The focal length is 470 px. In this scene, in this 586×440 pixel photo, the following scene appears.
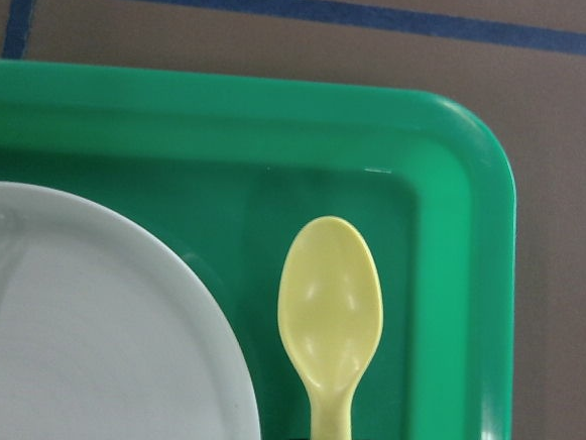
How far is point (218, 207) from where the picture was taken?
0.604ft

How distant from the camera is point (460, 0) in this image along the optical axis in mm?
196

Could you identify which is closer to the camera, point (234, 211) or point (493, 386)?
point (493, 386)

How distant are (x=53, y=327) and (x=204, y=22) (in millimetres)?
132

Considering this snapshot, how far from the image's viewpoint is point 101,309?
0.570ft

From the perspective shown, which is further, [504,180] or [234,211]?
[234,211]

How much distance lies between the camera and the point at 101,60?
0.619 feet

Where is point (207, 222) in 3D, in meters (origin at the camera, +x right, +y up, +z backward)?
(-0.033, -0.001, -0.183)

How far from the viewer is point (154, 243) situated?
166 millimetres

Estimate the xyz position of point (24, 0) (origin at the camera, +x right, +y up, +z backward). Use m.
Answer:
(-0.108, 0.089, -0.189)

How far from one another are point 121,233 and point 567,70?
19.2cm

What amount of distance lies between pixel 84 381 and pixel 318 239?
100 mm

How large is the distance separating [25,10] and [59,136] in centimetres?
6.0

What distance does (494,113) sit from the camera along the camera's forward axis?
0.194 m

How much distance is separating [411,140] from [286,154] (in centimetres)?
4.6

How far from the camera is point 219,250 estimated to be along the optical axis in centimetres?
18.3

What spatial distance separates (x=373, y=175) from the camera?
0.187 meters

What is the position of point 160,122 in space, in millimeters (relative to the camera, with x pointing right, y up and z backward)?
(-46, 34, -163)

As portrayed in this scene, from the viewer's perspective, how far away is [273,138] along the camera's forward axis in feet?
0.554

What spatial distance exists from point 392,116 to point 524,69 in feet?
0.261

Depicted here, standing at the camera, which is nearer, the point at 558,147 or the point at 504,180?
the point at 504,180
